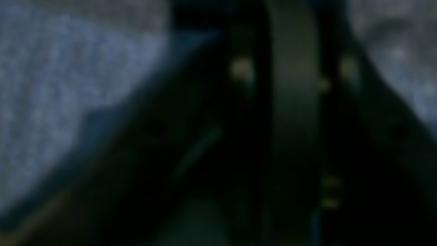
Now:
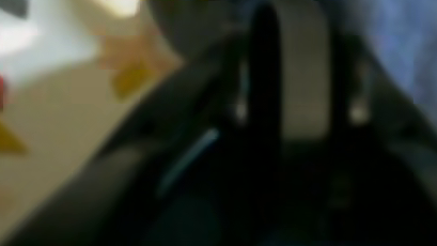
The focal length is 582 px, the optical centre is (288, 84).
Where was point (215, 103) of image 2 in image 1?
on the gripper
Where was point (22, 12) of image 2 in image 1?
out of view
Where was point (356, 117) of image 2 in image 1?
on the gripper
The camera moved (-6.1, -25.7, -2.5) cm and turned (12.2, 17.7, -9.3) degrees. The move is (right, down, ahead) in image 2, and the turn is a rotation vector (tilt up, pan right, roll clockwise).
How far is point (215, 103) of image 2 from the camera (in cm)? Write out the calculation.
Match in image 1: it moves with the camera, so can't triangulate
Estimated depth ≈ 9.5 cm
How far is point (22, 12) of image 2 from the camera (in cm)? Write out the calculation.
Match in image 1: out of view, so can't triangulate
Estimated depth ≈ 13.7 cm
